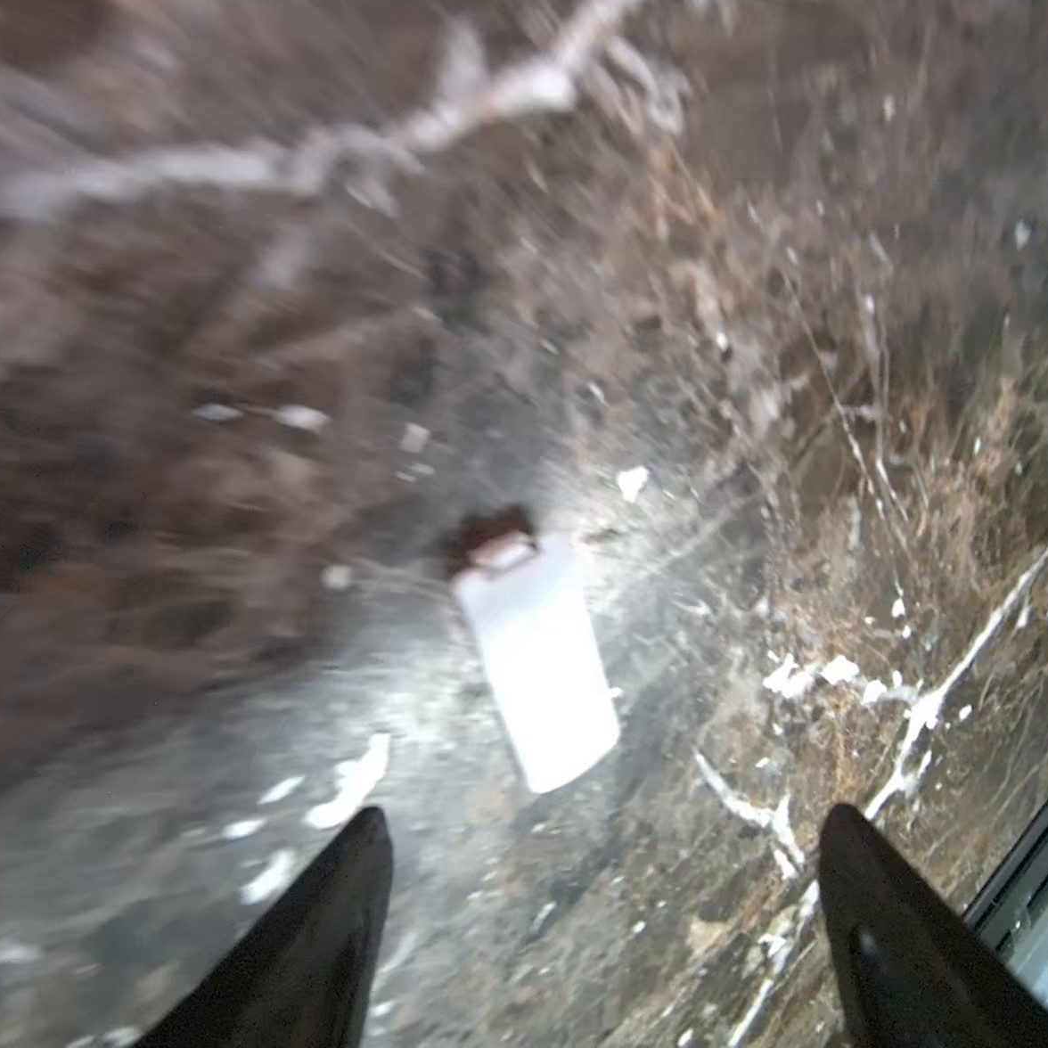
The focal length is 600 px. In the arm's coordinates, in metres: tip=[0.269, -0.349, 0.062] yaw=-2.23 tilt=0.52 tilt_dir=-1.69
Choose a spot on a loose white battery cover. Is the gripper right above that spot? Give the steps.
Loose white battery cover: pixel (535, 663)
Going straight down, the gripper lands at: (509, 707)
Offset right in the picture ~ 0.006 m
Offset up in the picture ~ 0.008 m
Picture right, in the arm's axes = (cos(yaw), sin(yaw)) = (cos(-2.23), sin(-2.23)) = (-0.612, -0.790)
Picture up, in the arm's axes = (-sin(yaw), cos(yaw)) = (0.790, -0.612)
Move = offset right * picture right + offset up * picture up = 0.006 * (-0.612, -0.790) + 0.008 * (0.790, -0.612) = (0.003, -0.010) m
New position = tip + move = (0.269, -0.349) + (0.003, -0.010) = (0.272, -0.359) m
Distance to move = sqrt(0.003**2 + (-0.010)**2) = 0.010 m
Lined up (within 0.02 m)? 0.010 < 0.02, so yes
